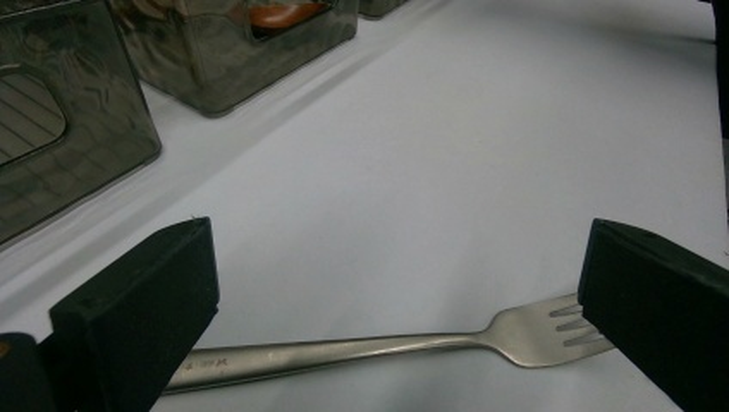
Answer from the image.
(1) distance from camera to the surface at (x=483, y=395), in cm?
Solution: 12.7 cm.
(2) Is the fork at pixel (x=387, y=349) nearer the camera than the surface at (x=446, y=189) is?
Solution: Yes.
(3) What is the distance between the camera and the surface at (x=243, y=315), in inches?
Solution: 5.5 in.
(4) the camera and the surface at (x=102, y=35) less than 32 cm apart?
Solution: Yes.
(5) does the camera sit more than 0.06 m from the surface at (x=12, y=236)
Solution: Yes.
